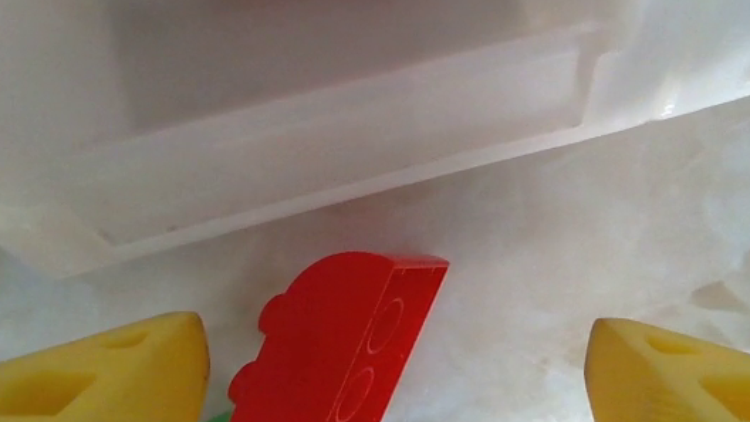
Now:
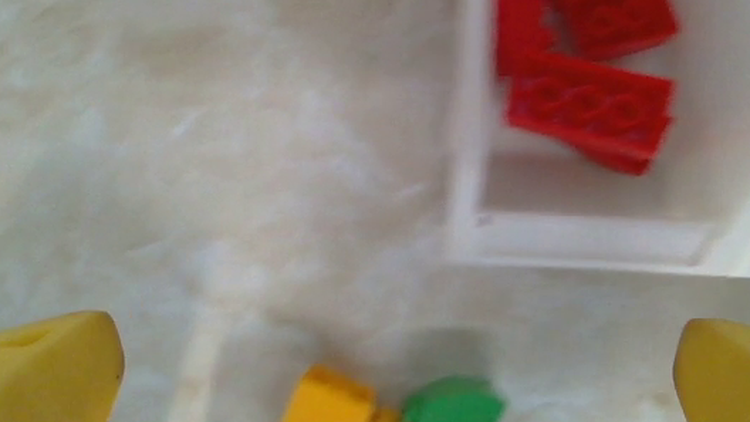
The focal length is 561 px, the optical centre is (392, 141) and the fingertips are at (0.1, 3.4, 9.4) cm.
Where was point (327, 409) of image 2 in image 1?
out of view
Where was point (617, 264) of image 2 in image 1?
[442, 166]
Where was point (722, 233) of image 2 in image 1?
[611, 41]
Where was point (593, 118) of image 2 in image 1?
out of view
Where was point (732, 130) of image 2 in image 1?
out of view
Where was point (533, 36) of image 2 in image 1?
out of view
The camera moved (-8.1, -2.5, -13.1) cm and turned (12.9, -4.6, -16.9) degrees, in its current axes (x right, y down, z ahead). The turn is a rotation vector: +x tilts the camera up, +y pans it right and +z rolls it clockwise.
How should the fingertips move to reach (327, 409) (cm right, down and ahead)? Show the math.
Same point in image 1: out of view, so can't triangulate
Depth by eye ≈ 22.3 cm
Right of the camera = (x - centre x) · depth / focal length = (327 - 392) · 22.3 / 561 = -2.6 cm
Down from the camera = (y - centre y) · depth / focal length = (409 - 141) · 22.3 / 561 = 10.7 cm
From the fingertips = (right, down, depth) - fingertips = (-2.6, 10.7, 22.3) - (0.1, 3.4, 9.4) = (-2.7, 7.3, 12.9) cm
If I closed now, would that point be between the fingertips? no
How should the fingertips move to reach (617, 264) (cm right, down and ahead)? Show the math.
Same point in image 1: (442, 166)
Lens distortion: small
Without the rotation = (442, 166) rotated by (-12.9, 4.6, 16.9) degrees = (461, 316)
Parallax in x = 461 - 617 = -156 px
Pixels from centre = 461 - 392 = 69 px
Depth = (focal length · move right - pixels from centre · move ahead) / parallax = (561 · (-8.1) - 69 · (-13.1)) / (-156) = (-4544.1 - (-903.9)) / (-156) = -3640.2 / (-156) = 23.3 cm
Right of the camera = (x - centre x) · depth / focal length = (617 - 392) · 23.3 / 561 = 9.3 cm
Down from the camera = (y - centre y) · depth / focal length = (264 - 141) · 23.3 / 561 = 5.1 cm
From the fingertips = (right, down, depth) - fingertips = (9.3, 5.1, 23.3) - (0.1, 3.4, 9.4) = (9.2, 1.7, 13.9) cm
If I closed now, would that point be between the fingertips? no
